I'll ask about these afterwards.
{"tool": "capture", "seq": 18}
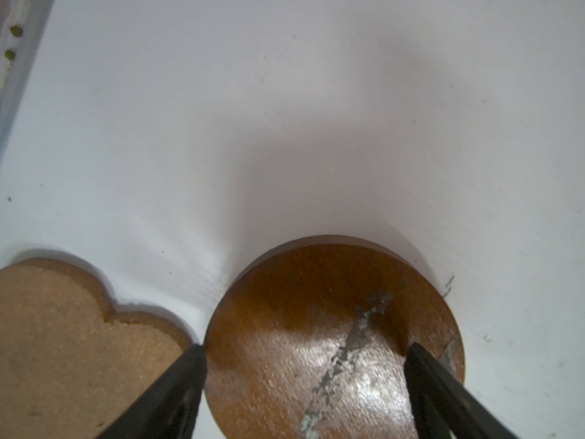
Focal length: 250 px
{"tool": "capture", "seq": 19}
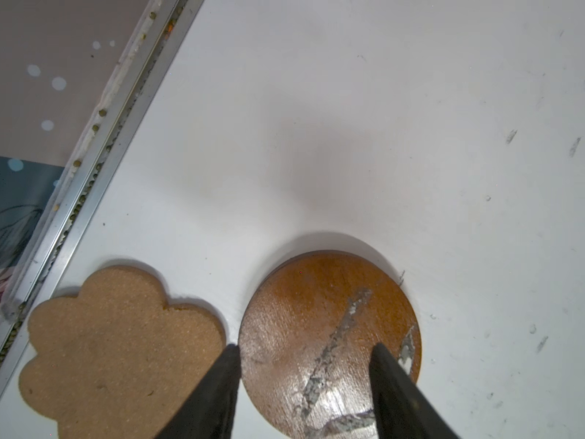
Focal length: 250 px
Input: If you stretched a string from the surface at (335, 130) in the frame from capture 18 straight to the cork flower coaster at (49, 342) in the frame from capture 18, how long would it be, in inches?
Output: 5.9 inches.
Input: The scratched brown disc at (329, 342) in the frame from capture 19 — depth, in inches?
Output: 5.8 inches.
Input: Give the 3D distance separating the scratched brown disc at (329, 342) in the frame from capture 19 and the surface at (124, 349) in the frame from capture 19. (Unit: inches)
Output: 4.9 inches.
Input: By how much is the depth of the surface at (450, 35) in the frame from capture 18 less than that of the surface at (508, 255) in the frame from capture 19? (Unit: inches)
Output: 2.5 inches.
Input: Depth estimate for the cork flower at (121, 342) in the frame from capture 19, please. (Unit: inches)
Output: 6.2 inches.
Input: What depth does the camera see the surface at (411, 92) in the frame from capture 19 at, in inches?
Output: 5.8 inches.
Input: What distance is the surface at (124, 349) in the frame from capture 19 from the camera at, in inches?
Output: 6.2 inches.
